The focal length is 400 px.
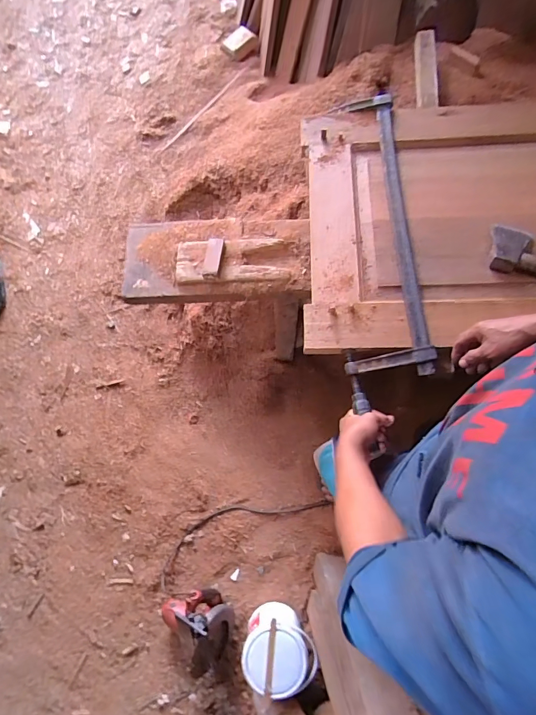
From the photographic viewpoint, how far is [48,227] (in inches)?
69.22

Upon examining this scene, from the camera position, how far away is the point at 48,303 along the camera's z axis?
167.7 cm

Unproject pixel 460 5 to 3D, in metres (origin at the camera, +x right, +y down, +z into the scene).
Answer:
(0.559, -1.022, 1.169)

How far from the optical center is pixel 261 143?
1.439 m

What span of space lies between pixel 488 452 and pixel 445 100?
1.128 metres

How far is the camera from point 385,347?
762mm

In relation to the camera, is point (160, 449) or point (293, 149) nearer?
point (293, 149)

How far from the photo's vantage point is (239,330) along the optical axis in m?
1.399

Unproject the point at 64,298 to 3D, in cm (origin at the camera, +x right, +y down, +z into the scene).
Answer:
(-85.7, -24.7, 167.9)

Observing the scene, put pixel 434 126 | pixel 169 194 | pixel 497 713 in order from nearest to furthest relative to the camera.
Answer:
pixel 497 713
pixel 434 126
pixel 169 194

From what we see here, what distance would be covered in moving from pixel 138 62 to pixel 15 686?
259.9 cm

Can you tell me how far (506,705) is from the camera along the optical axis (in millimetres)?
164

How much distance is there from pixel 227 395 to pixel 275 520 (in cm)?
47.6

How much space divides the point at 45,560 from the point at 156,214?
4.624 feet

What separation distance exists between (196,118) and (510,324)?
1.692 meters

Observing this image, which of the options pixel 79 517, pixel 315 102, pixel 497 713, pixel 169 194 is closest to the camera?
pixel 497 713

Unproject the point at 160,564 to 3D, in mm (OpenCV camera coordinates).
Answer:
(-368, 712, 1359)

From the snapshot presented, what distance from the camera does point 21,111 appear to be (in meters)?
1.905

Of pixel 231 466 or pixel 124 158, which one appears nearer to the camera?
pixel 231 466

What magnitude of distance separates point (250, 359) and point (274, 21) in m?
1.469

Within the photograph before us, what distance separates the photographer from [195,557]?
53.25 inches

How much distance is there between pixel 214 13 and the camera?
194.3cm

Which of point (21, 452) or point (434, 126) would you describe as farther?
point (21, 452)
